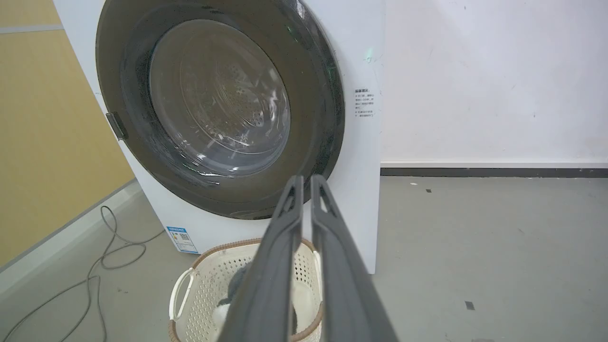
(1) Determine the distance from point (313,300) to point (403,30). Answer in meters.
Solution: 0.845 meters
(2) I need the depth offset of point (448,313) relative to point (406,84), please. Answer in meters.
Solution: -0.302 meters
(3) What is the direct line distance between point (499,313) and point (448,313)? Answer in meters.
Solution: 0.112 meters
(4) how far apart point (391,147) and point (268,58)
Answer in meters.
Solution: 0.702 meters
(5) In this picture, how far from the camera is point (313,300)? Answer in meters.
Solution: 0.544 meters
